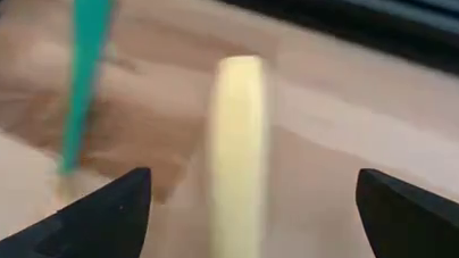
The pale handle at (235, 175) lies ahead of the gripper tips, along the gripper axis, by 13 mm.
